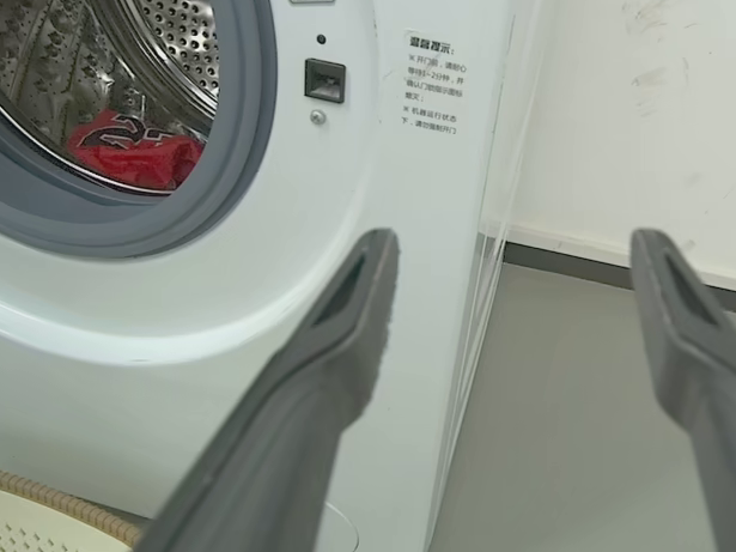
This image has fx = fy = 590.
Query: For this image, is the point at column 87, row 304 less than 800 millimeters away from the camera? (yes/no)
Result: yes
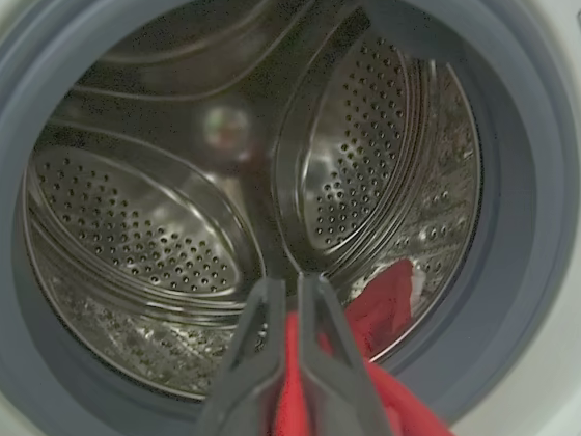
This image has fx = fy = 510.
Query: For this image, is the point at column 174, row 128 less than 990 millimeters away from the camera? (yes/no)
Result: yes
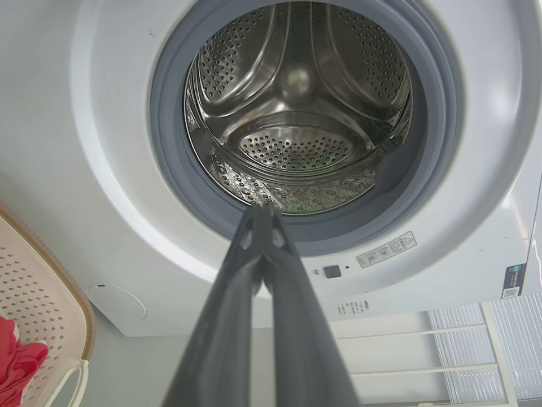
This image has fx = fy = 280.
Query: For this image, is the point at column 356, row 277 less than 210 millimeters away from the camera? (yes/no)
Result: no
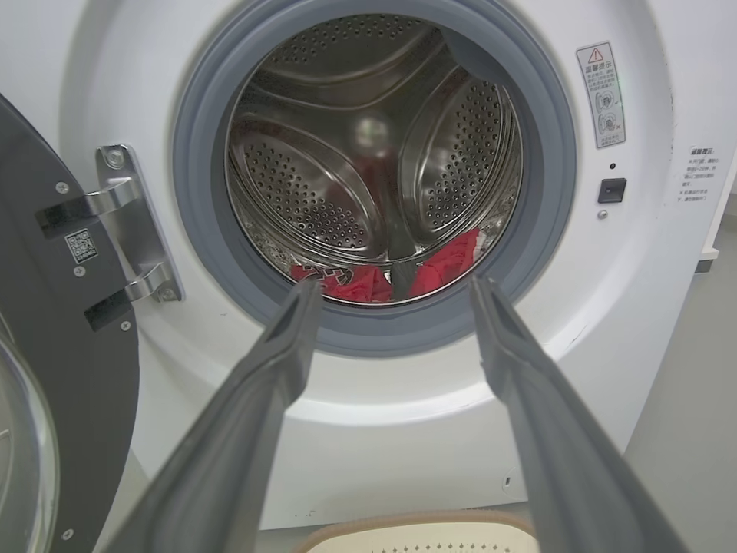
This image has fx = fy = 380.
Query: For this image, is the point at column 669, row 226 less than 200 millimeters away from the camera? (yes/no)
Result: no
